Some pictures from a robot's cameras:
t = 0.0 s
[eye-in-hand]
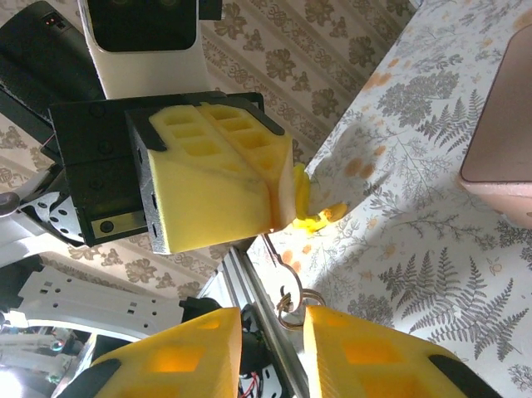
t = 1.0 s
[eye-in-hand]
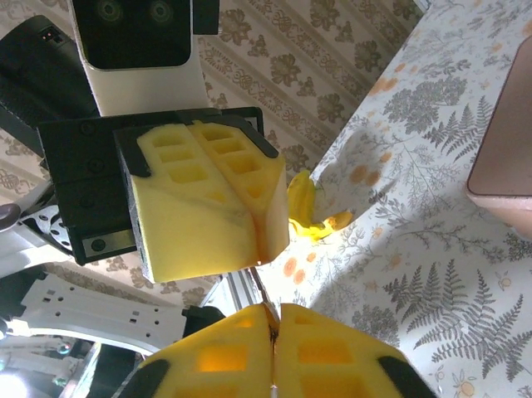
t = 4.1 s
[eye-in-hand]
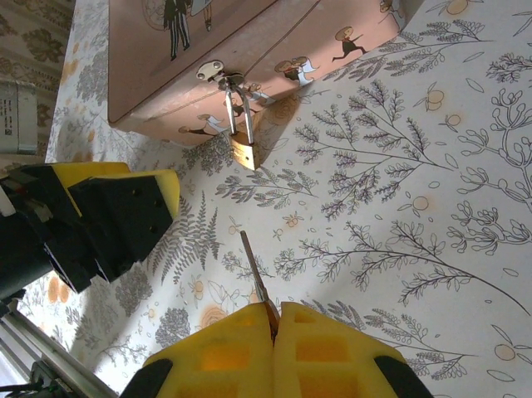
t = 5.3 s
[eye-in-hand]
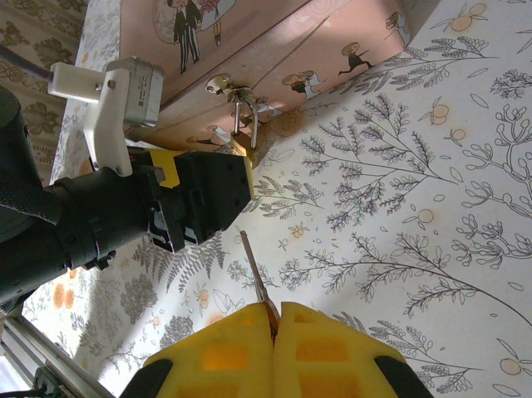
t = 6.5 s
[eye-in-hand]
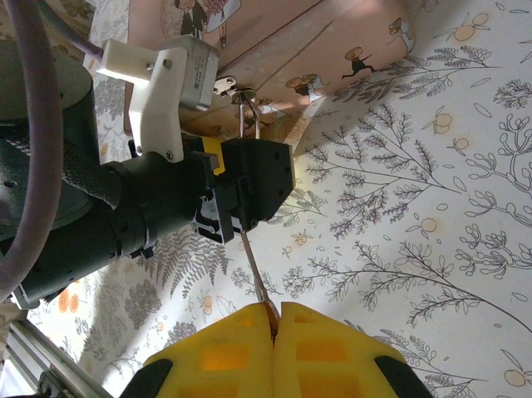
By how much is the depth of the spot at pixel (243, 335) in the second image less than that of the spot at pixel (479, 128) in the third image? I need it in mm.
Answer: 117 mm
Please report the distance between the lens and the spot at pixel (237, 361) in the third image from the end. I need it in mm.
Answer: roughly 73 mm
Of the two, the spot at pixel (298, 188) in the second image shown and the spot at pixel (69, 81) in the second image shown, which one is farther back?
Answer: the spot at pixel (298, 188) in the second image shown
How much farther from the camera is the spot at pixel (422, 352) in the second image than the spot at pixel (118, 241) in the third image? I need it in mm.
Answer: 113 mm
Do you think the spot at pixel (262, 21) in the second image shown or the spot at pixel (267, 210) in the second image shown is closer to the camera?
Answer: the spot at pixel (267, 210) in the second image shown
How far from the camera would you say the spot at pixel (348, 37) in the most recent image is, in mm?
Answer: roughly 203 mm
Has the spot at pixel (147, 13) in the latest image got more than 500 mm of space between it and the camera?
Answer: no
